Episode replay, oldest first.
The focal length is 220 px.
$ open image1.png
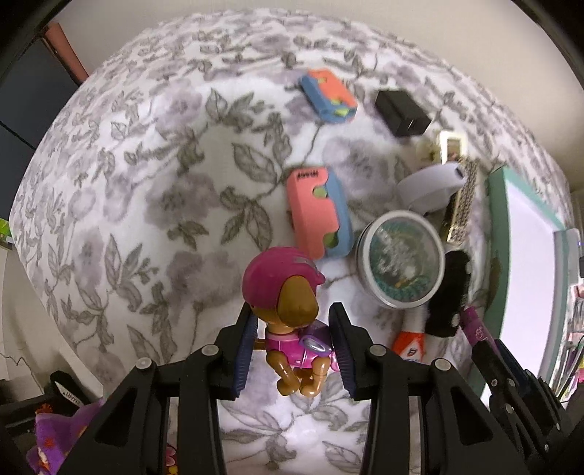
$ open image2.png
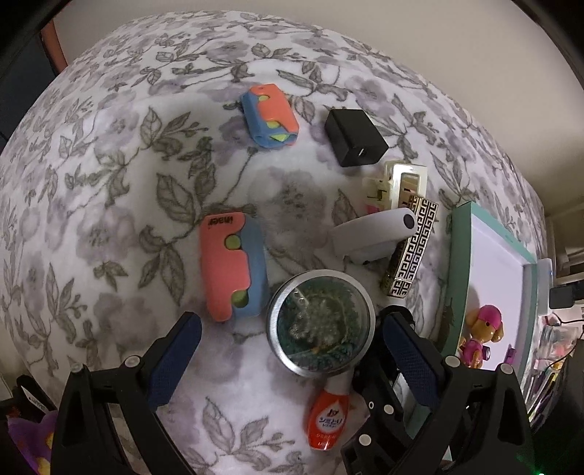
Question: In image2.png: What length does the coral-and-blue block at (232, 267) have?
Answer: About 68 mm

